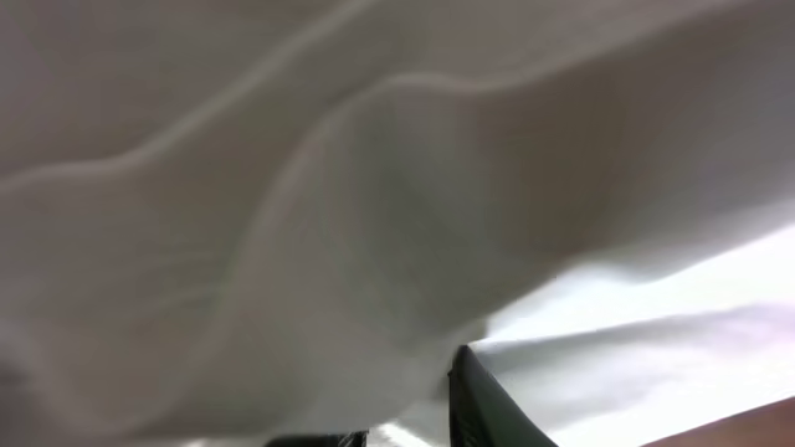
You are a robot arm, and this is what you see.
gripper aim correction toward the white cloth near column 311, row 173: 0.017 m left, 0.046 m up
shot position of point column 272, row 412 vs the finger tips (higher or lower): lower
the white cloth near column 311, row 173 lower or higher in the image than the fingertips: higher
